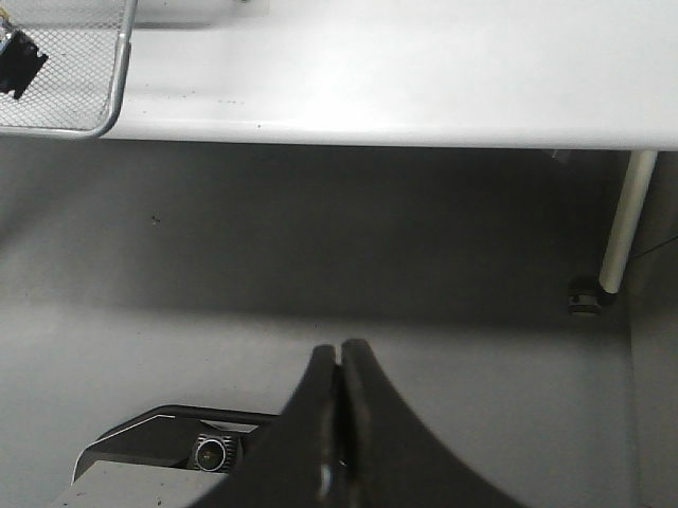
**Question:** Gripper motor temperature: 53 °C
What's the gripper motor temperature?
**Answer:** The gripper motor temperature is 53 °C.

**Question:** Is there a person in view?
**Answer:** No, there is no person in view.

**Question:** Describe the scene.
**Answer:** The camera looks down at the edge of a white tabletop with a grey floor below it. A metal mesh tray sits at the upper left with a small black object in it, and a pale table leg stands at the right. Dark gripper fingers point up from the bottom, near a black and light-coloured object on the lower left.

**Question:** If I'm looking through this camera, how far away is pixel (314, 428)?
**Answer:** Looking through the camera, pixel (314, 428) is about 79 millimeters away.

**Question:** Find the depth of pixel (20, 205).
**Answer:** The distance between the camera and pixel (20, 205) comes out to 1018 millimeters.

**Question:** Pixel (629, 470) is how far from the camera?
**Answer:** The distance between the lens and pixel (629, 470) is 869 millimeters.

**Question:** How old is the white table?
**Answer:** I can't tell the table's age from this photo.

